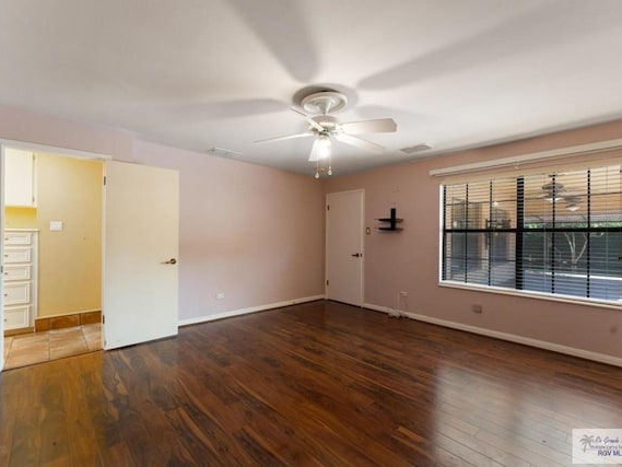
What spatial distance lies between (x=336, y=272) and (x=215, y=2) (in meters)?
4.78

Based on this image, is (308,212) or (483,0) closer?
(483,0)

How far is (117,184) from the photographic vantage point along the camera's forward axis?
3.30 metres

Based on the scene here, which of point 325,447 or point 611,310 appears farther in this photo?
point 611,310

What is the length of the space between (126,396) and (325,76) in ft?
9.39

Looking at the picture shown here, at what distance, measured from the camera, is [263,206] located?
5064mm

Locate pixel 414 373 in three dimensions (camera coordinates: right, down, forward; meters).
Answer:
(0.95, 1.28, 2.81)

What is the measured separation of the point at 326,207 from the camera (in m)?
6.00

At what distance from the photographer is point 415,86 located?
2391mm

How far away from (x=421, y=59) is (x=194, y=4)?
140 cm

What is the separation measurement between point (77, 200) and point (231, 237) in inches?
84.0

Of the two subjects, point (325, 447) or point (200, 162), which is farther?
point (200, 162)

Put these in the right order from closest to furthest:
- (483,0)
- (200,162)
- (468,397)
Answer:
1. (483,0)
2. (468,397)
3. (200,162)

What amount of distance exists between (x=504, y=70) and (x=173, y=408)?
11.1 feet

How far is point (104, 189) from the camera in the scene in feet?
10.6

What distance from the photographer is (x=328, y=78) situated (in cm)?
223

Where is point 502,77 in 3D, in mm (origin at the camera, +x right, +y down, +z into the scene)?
(1388, -1136, 2247)

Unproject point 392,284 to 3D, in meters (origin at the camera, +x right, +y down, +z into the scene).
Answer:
(1.31, 0.82, 4.91)

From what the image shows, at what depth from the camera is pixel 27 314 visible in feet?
12.4

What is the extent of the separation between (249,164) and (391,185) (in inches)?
90.6

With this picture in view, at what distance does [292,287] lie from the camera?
549 centimetres

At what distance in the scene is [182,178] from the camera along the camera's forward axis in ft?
13.4

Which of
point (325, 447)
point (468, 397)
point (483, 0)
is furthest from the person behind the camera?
point (468, 397)
